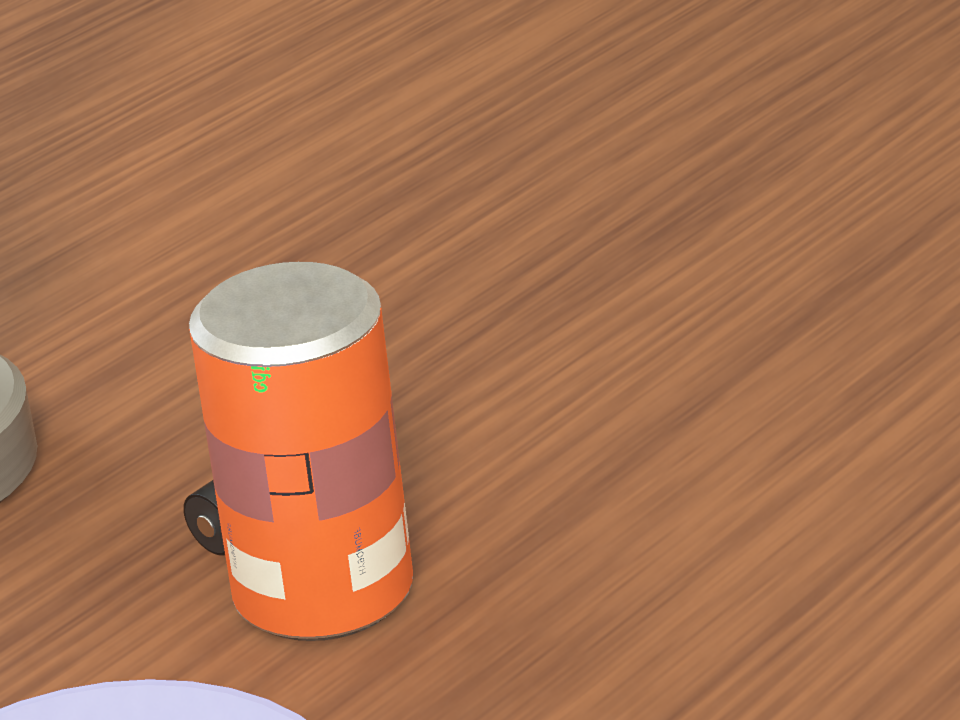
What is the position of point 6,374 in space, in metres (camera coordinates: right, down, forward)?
(-0.185, 0.006, 1.170)

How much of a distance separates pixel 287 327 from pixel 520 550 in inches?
5.69

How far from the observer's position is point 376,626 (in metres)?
1.066

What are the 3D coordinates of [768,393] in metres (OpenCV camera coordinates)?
(0.113, 0.013, 1.176)

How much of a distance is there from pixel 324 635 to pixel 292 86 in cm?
45.8

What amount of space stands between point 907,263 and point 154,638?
37.4cm

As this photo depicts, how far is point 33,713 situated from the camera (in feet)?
3.295

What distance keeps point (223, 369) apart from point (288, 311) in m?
0.031

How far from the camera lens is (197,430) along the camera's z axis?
3.900ft

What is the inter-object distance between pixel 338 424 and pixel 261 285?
0.059m

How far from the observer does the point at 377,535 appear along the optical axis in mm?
1046

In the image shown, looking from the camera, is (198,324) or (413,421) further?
(413,421)

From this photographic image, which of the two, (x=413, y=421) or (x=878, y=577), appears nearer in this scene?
(x=878, y=577)

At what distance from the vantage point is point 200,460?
117.0 cm

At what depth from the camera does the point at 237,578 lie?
1060 millimetres

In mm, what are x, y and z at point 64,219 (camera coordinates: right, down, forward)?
(-188, -64, 1352)

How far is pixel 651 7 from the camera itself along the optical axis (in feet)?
4.892

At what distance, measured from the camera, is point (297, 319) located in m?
1.013

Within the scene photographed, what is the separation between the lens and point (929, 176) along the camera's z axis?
1.316m

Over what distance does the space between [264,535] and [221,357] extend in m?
0.071

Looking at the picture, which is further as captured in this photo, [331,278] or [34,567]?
[34,567]
